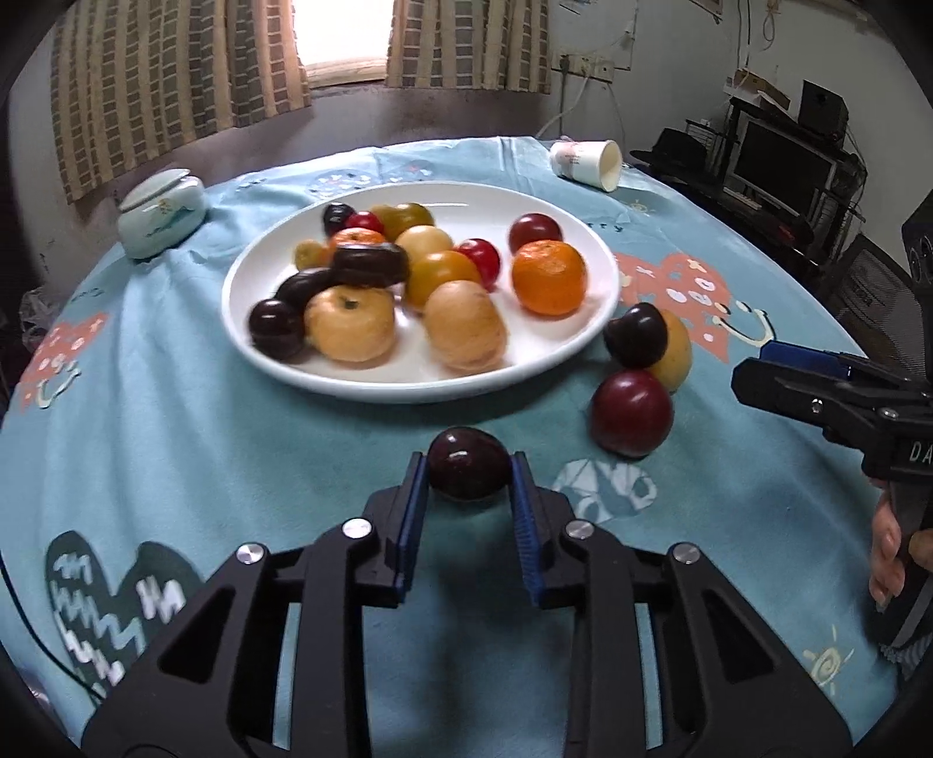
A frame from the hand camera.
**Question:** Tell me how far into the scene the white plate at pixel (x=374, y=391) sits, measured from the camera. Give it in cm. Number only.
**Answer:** 12.9

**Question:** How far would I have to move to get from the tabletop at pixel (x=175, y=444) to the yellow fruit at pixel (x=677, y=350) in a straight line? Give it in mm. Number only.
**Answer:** 258

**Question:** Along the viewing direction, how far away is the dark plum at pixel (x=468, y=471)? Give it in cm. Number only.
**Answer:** 10.8

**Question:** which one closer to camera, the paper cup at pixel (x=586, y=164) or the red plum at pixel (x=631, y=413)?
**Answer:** red plum

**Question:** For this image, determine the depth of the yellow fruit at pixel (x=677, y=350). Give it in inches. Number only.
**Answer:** 5.8

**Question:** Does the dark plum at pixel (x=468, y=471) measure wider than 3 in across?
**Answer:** No.

